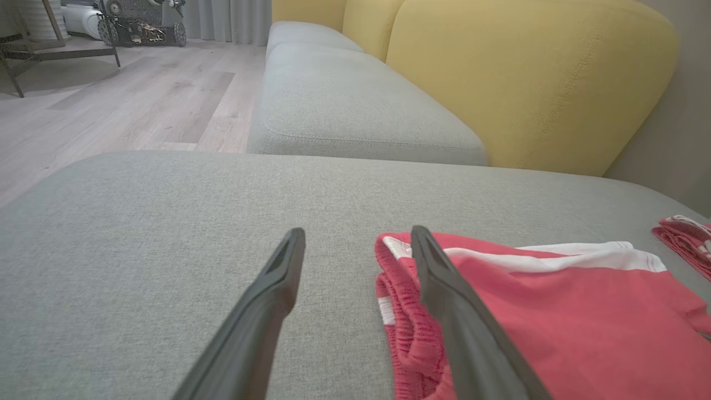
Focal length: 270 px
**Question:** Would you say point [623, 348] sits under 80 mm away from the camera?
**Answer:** No

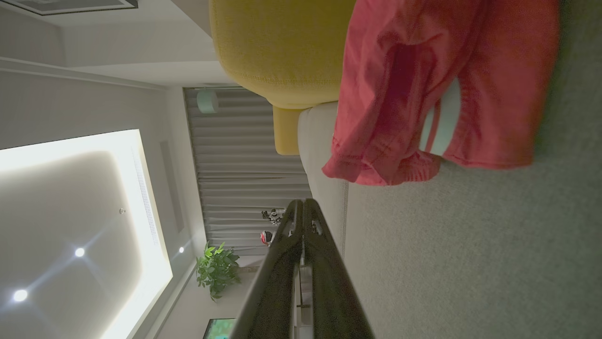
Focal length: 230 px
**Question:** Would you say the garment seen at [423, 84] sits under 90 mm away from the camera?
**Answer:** No

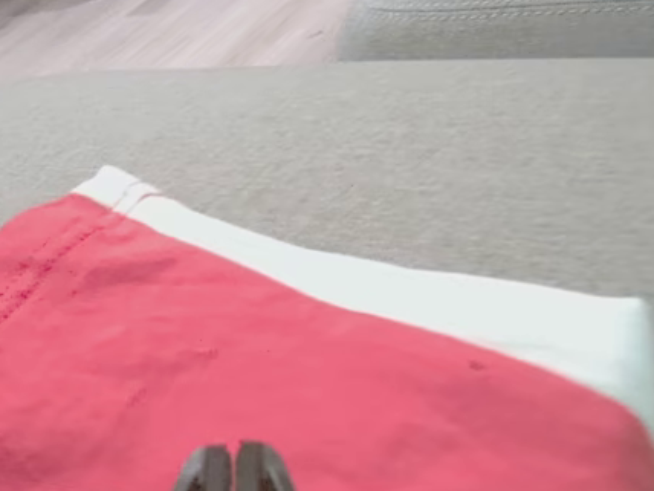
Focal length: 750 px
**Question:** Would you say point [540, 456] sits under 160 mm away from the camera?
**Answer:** Yes

